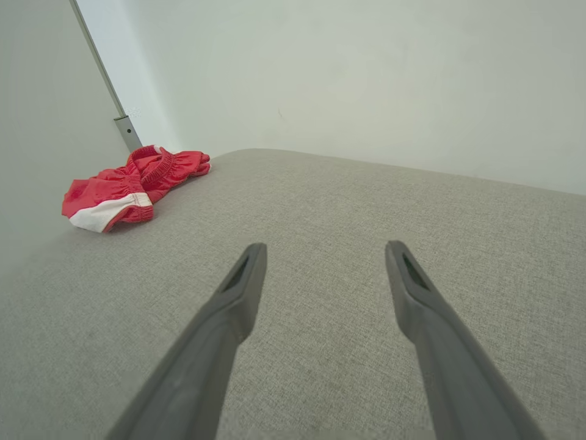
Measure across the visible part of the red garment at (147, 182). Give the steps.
Actual size ≈ 20.5 cm
Edges: (70, 220), (205, 154)
Size in pixels = √((205 − 70)² + (220 − 154)²) = 150 px
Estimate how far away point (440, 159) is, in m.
0.55
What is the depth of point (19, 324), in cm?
27.7
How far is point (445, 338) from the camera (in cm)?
7.6
